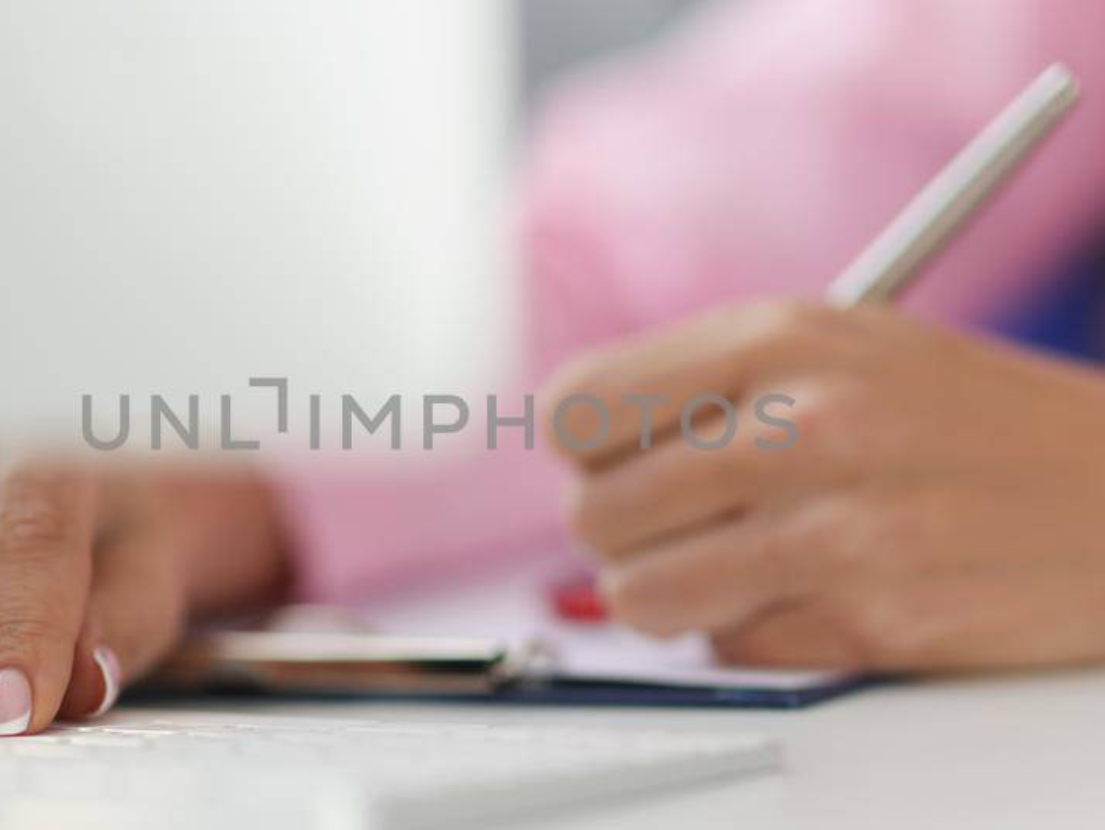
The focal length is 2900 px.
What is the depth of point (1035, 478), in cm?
59.2
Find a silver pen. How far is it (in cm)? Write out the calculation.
Position in the image: (956, 193)
Edge pixels: (844, 305), (1073, 73)
Size in the image = sqrt((1073 - 844)^2 + (305 - 73)^2) = 326 px
Actual size: about 7.0 cm
Depth = focal length * actual size / size in the image = 2900 * 7.0 / 326 = 62.3 cm
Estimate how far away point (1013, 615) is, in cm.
58.1
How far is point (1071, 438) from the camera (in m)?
0.59
